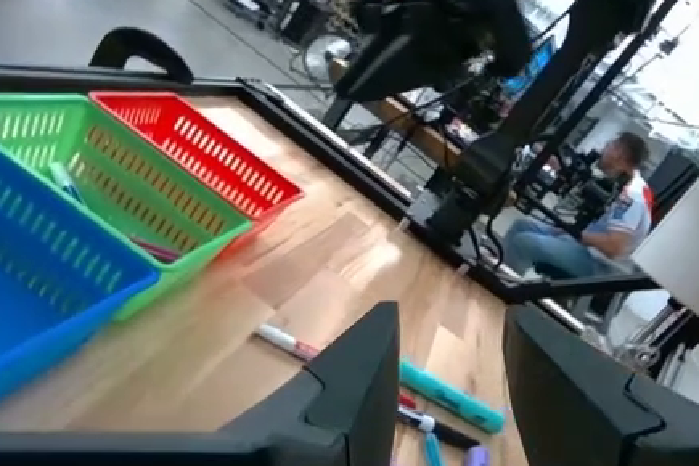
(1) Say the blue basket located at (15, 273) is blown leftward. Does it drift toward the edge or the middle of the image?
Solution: the edge
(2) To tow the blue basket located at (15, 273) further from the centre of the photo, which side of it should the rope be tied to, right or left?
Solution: left
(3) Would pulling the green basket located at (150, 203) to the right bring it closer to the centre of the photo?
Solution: yes
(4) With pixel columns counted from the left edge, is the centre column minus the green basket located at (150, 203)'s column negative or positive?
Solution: positive
